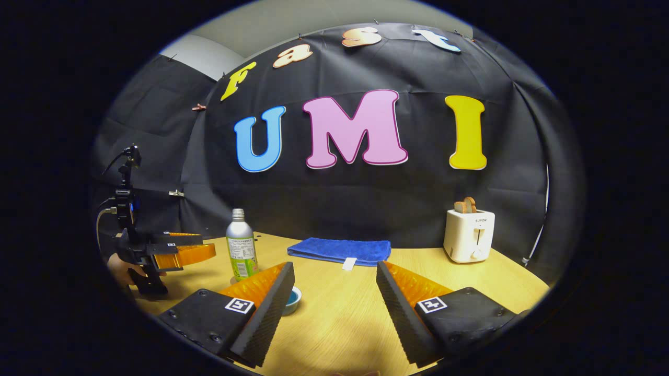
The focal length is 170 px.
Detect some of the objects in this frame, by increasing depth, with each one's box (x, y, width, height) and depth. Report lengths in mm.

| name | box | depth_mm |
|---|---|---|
| small bowl | [282, 286, 20, 30] | 237 |
| silver green bottle | [226, 208, 33, 73] | 300 |
| white toaster | [444, 209, 51, 54] | 325 |
| yellow letter I | [445, 96, 42, 74] | 417 |
| bread slice | [454, 202, 14, 12] | 425 |
| blue towel | [287, 238, 104, 28] | 531 |
| pink letter M | [303, 89, 105, 80] | 534 |
| blue letter U | [234, 106, 52, 66] | 772 |

